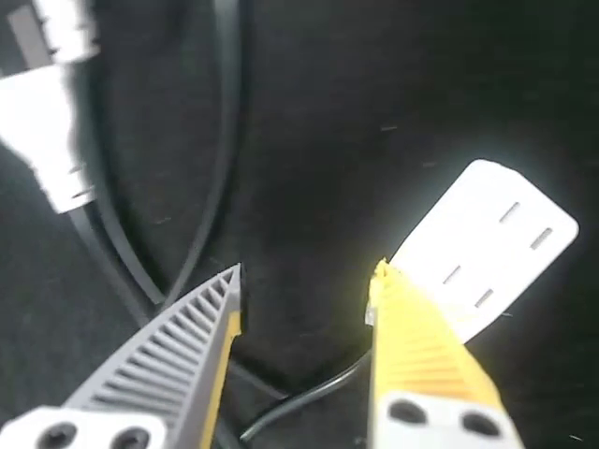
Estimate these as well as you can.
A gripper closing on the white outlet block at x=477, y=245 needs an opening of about 42 mm.
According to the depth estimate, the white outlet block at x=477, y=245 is 128 mm from the camera.
